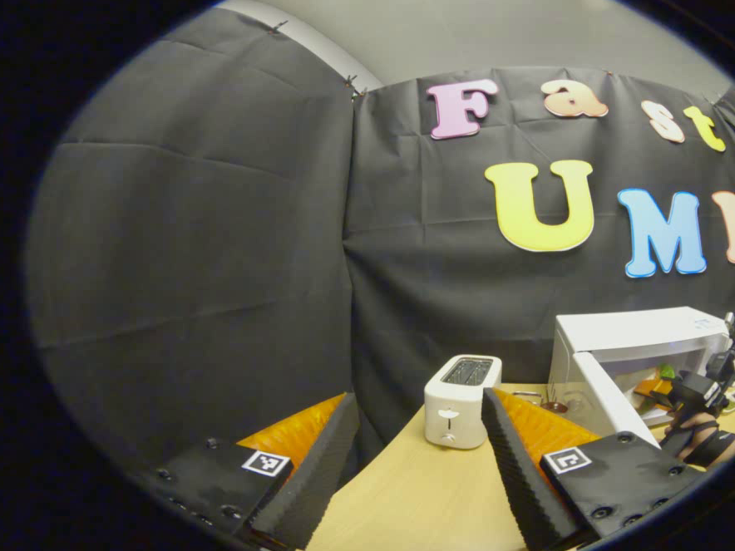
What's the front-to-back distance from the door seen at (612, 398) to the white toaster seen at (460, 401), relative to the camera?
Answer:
24 cm
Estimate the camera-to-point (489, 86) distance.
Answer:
73 cm
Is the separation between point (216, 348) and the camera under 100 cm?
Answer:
Yes
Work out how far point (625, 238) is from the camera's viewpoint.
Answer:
50 cm
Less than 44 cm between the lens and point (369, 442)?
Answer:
No
